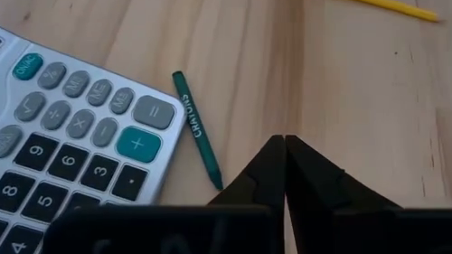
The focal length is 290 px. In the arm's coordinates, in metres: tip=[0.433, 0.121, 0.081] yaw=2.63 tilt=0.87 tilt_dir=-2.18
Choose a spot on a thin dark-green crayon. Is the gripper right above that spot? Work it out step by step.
Thin dark-green crayon: pixel (197, 127)
Going straight down, the gripper lands at: (263, 199)
Error right in the picture ≈ -0.045 m
Error up in the picture ≈ 0.042 m
Picture right, in the arm's axes = (cos(yaw), sin(yaw)) = (cos(2.63), sin(2.63)) = (-0.872, 0.490)
Picture up, in the arm's axes = (-sin(yaw), cos(yaw)) = (-0.490, -0.872)
Move = error right × picture right + error up × picture up = -0.045 × (-0.872, 0.490) + 0.042 × (-0.490, -0.872) = (0.019, -0.059) m
New position = tip + move = (0.433, 0.121) + (0.019, -0.059) = (0.452, 0.062) m
Distance to move = √(0.019² + (-0.059)²) = 0.062 m
Lined up (within 0.02 m)? 0.062 ≥ 0.02, so no
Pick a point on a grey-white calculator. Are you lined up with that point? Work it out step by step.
Grey-white calculator: pixel (57, 144)
Going straight down, the gripper lands at: (263, 199)
Error right in the picture ≈ -0.119 m
Error up in the picture ≈ 0.022 m
Picture right, in the arm's axes = (cos(yaw), sin(yaw)) = (cos(2.63), sin(2.63)) = (-0.872, 0.490)
Picture up, in the arm's axes = (-sin(yaw), cos(yaw)) = (-0.490, -0.872)
Move = error right × picture right + error up × picture up = -0.119 × (-0.872, 0.490) + 0.022 × (-0.490, -0.872) = (0.093, -0.077) m
New position = tip + move = (0.433, 0.121) + (0.093, -0.077) = (0.526, 0.044) m
Distance to move = √(0.093² + (-0.077)²) = 0.121 m
Lined up (within 0.02 m)? 0.121 ≥ 0.02, so no
